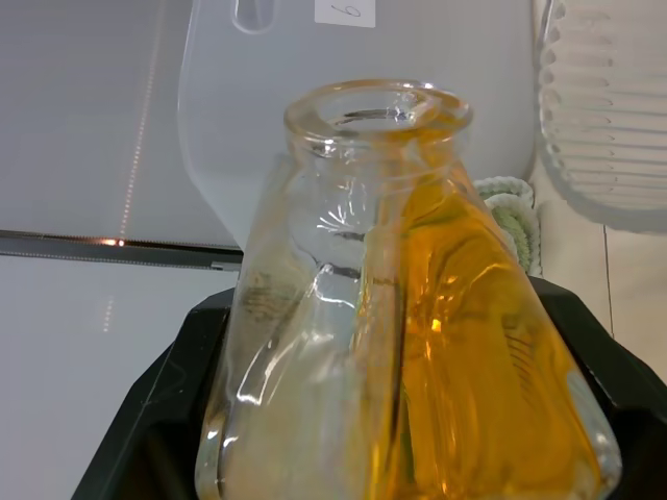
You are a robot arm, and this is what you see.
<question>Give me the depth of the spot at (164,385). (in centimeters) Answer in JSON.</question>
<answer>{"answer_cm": 6.3}</answer>
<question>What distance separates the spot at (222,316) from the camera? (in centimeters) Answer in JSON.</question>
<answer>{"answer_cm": 7.3}</answer>
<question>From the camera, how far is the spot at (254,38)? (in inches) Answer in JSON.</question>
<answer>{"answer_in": 10.6}</answer>
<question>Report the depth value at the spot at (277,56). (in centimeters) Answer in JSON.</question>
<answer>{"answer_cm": 26.5}</answer>
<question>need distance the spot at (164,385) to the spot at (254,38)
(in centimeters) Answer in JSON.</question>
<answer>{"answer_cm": 26.0}</answer>
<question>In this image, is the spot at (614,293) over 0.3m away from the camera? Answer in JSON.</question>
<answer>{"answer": false}</answer>
